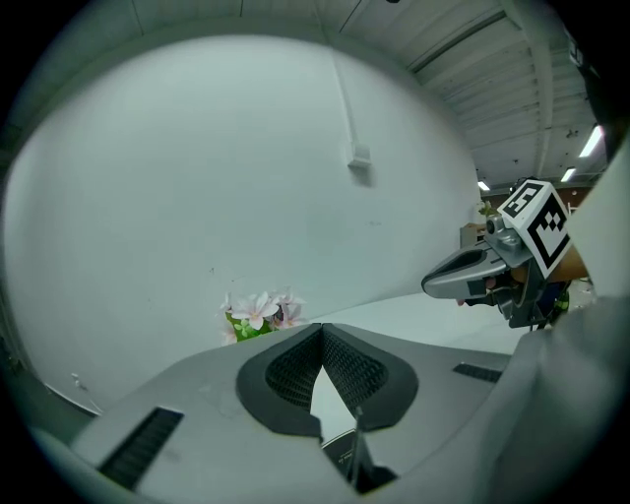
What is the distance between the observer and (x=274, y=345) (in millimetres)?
74

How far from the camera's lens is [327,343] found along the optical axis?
94mm

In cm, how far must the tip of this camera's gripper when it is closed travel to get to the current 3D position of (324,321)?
39.9

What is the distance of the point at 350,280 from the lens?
0.533m

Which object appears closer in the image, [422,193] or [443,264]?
[443,264]

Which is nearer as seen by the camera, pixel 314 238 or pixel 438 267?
pixel 438 267

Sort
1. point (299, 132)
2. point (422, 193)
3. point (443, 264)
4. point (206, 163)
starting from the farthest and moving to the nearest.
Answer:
point (422, 193)
point (299, 132)
point (206, 163)
point (443, 264)

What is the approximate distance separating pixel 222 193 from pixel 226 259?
19.2 centimetres

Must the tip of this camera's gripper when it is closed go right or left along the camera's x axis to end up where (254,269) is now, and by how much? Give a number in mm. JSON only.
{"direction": "left", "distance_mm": 193}

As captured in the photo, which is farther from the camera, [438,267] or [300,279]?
[300,279]

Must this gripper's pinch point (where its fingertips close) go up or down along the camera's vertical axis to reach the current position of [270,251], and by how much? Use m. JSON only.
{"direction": "up", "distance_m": 0.053}

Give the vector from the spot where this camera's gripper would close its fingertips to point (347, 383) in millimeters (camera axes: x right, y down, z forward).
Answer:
(11, 27, -38)

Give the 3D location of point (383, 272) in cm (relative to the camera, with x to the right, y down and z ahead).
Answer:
(27.6, 8.7, 58.8)

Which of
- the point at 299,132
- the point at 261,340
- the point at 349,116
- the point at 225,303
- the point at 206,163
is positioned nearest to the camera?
the point at 261,340

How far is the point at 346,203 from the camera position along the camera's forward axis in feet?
1.674

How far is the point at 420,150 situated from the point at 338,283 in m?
0.912

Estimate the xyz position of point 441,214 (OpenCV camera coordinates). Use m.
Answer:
(0.774, -0.234, 0.756)

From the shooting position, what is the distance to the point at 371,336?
8.2 centimetres

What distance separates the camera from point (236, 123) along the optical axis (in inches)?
14.13

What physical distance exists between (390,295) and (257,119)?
2.821ft

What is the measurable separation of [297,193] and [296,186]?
2.3 centimetres

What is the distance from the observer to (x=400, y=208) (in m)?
0.610

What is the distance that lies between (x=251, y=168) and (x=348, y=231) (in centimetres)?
38.0

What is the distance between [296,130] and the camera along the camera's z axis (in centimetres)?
43.0

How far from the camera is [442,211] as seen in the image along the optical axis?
76.0cm

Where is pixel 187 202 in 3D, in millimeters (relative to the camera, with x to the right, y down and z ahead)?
(-372, -141, 336)

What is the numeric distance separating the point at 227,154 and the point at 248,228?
0.245 meters
